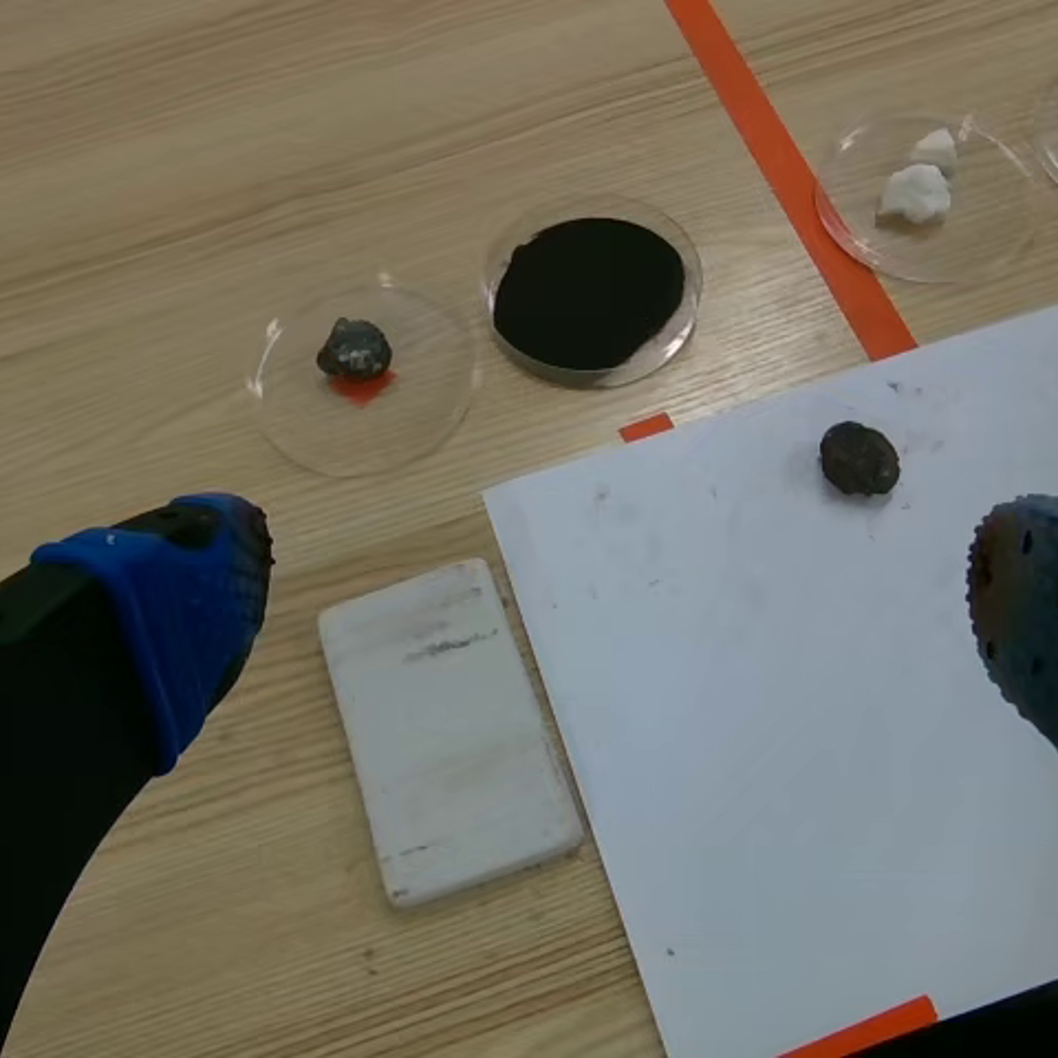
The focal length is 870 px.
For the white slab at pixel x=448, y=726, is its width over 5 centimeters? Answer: Yes
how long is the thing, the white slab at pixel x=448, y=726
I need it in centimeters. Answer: 10.2 centimeters
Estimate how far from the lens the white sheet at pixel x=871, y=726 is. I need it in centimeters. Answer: 28.2 centimeters
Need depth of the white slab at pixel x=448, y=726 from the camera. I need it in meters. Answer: 0.283 meters
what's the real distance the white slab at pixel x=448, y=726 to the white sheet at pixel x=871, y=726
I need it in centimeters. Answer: 13.8 centimeters
